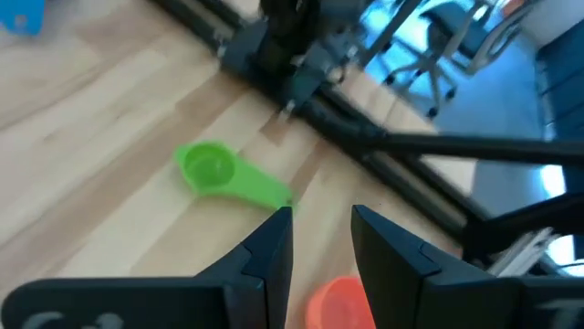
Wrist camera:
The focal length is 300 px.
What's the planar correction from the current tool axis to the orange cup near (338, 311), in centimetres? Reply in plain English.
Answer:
The planar move that aligns the end effector with the orange cup near (338, 311) is 2.8 centimetres to the right and 15.5 centimetres down.
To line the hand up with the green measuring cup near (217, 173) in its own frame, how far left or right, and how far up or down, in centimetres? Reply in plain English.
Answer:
To center the green measuring cup near (217, 173) on the tool axis, the gripper moves 8.8 centimetres to the left and 5.1 centimetres down.
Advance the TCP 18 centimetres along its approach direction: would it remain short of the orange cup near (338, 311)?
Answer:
No
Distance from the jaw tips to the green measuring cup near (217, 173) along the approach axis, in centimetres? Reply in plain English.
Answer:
To be level with the green measuring cup near (217, 173), the gripper must still advance 17.8 centimetres.
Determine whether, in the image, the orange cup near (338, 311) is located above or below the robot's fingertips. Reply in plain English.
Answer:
The orange cup near (338, 311) appears below the robot's fingertips in the image.
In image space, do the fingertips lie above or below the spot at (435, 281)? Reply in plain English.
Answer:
In the image, the fingertips are above the spot at (435, 281).
